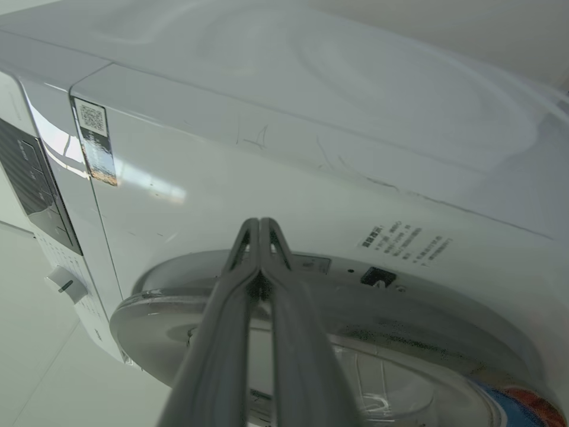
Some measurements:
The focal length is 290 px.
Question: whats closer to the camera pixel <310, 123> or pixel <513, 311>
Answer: pixel <310, 123>

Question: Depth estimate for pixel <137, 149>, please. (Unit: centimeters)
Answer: 17.8

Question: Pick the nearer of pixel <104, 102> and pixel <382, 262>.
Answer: pixel <104, 102>

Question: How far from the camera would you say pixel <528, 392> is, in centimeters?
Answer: 19.1

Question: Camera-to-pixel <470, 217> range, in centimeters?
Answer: 17.6

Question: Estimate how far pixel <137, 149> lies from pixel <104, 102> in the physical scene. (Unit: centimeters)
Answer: 3.2

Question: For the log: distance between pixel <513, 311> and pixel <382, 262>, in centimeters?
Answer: 10.8

